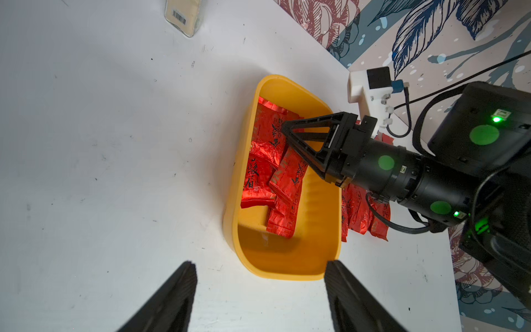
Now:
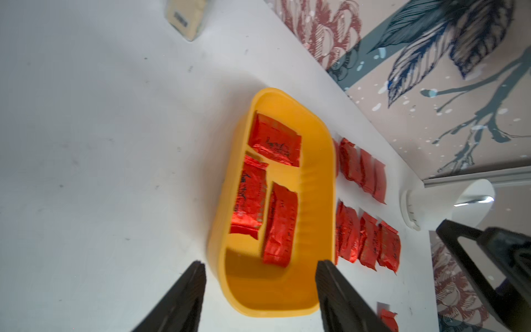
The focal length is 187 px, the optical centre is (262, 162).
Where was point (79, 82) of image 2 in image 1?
[98, 87]
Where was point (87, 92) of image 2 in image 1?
[106, 96]
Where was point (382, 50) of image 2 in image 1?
[384, 19]
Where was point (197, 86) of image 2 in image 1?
[200, 79]
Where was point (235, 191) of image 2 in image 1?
[243, 171]
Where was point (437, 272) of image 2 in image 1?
[454, 241]
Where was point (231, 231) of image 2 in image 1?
[245, 206]
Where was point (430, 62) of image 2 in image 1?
[436, 26]
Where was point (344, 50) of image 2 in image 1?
[344, 25]
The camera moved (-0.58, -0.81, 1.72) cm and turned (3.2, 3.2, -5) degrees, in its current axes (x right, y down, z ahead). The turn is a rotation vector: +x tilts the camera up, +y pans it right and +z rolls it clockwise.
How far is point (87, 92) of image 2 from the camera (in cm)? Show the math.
Match in image 1: (106, 96)
Lens distortion: small
Corrected for the turn = (106, 96) rotated by (-3.2, -3.2, 5) degrees = (97, 91)
Shift in x = 97 - 87 = 10 px
Pixels from centre = 97 - 262 = -165 px
Depth = (focal length × move right - pixels from centre × move ahead) / shift = (187 × (-0.58) - (-165) × 1.72) / 10 = (-108.46 - (-283.8)) / 10 = 175.34 / 10 = 17.5 cm
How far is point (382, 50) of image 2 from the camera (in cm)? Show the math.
Match in image 1: (384, 19)
Lens distortion: small, but non-square pixels can throw off triangulation
Depth ≈ 45.0 cm
